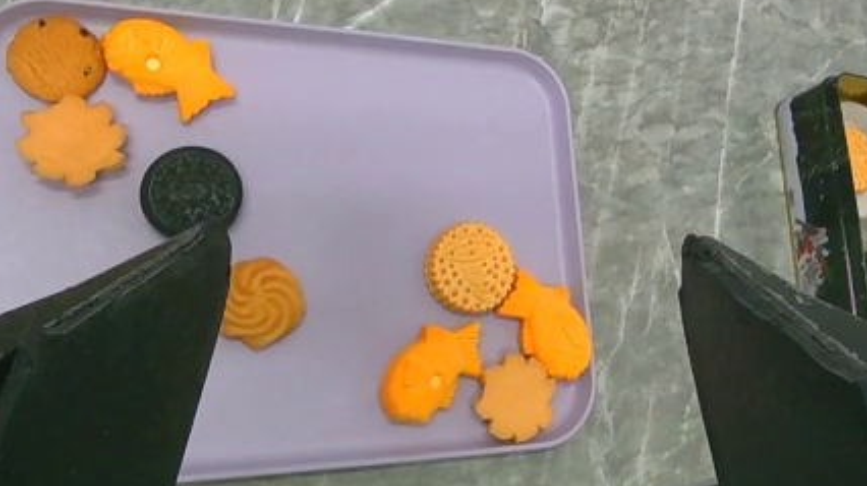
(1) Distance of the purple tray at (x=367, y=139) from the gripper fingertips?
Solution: About 283 millimetres.
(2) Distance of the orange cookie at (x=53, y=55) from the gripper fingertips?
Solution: About 299 millimetres.
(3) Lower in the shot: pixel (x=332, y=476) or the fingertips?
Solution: Pixel (x=332, y=476).
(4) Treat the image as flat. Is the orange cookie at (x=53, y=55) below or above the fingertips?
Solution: Above.
